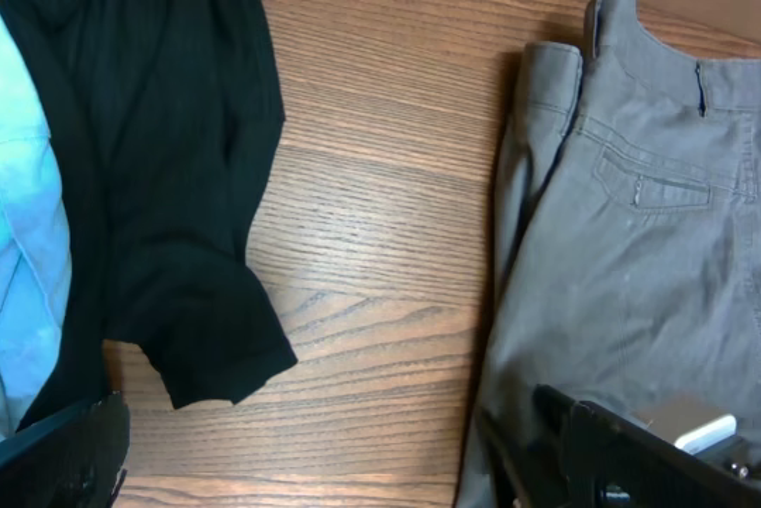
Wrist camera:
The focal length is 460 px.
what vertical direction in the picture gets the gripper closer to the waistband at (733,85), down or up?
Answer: up
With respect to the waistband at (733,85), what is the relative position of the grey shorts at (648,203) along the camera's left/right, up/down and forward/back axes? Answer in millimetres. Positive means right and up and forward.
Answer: -74, -95, -11
